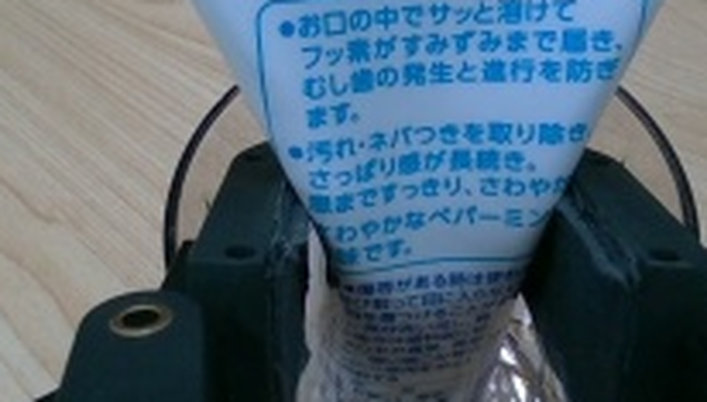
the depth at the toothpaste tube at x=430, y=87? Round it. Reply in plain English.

The depth of the toothpaste tube at x=430, y=87 is 8 centimetres.

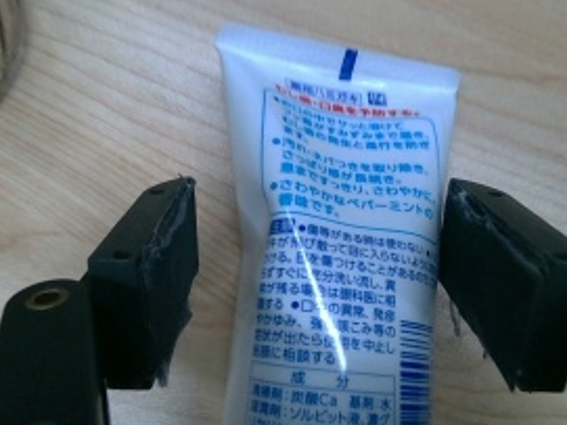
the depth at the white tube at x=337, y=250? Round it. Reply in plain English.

The depth of the white tube at x=337, y=250 is 8 centimetres.

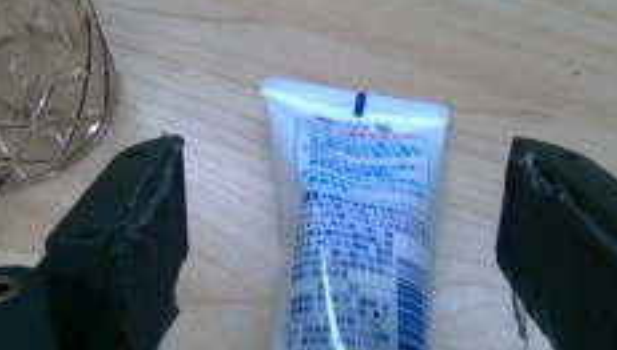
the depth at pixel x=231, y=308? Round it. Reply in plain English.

The depth of pixel x=231, y=308 is 17 centimetres.

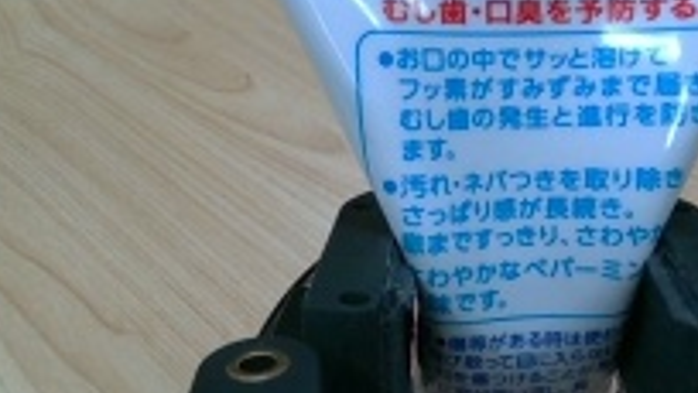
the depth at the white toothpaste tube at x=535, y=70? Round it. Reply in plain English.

The depth of the white toothpaste tube at x=535, y=70 is 8 centimetres.

